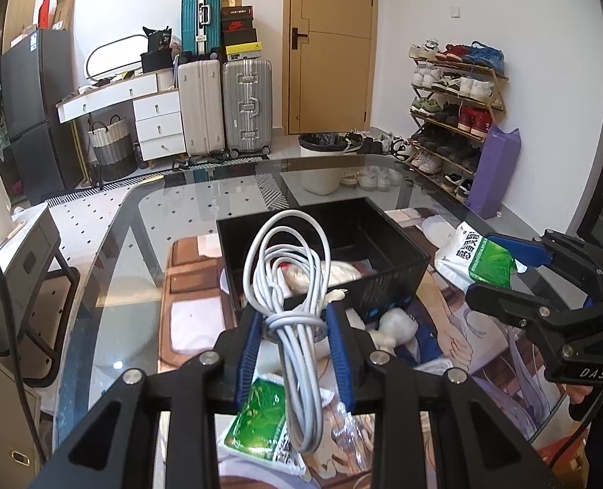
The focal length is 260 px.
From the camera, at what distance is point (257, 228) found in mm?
270

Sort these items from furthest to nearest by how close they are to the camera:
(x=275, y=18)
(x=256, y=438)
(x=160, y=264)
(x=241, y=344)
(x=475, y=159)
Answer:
1. (x=275, y=18)
2. (x=475, y=159)
3. (x=160, y=264)
4. (x=256, y=438)
5. (x=241, y=344)

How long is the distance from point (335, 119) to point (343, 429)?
264.0 centimetres

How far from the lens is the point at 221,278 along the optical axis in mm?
286

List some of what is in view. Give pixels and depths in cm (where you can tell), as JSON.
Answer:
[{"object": "coiled white cable", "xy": [293, 282]}, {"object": "black box", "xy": [386, 286], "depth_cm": 21.3}, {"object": "glass table", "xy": [178, 197]}]

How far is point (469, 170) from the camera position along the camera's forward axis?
1.273m

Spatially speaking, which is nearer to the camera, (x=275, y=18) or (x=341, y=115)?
(x=275, y=18)

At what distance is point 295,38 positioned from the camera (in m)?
1.739

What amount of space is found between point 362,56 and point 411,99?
2.292ft

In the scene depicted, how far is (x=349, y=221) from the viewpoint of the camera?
31.4cm

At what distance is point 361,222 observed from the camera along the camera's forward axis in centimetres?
31.6

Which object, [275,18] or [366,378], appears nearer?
[366,378]

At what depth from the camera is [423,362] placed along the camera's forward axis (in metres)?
0.208

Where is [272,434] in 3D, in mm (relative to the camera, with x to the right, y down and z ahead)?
(-20, 134, 147)

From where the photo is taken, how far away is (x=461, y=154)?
133.6 cm

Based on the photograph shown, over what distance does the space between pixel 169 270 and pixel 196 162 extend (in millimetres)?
1683

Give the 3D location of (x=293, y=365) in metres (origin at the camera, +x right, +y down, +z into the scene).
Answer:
(-0.003, 0.053, 0.105)

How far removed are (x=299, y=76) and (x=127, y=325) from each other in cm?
239.2
